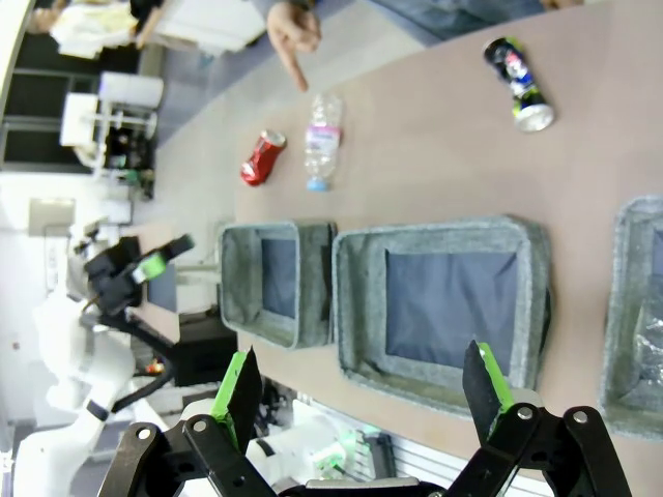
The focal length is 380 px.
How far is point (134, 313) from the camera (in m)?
2.336
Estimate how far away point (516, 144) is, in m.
0.413
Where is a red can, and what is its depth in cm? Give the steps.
Position in the image: (261, 157)
Opposite edges: (247, 183), (278, 132)
Size in the image = √((278 − 247)² + (183 − 132)²) = 60 px
True size ≈ 12.9 cm
Depth = focal length × true size / size in the image = 380 × 12.9 / 60 = 81.7 cm
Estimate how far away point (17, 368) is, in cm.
422.8
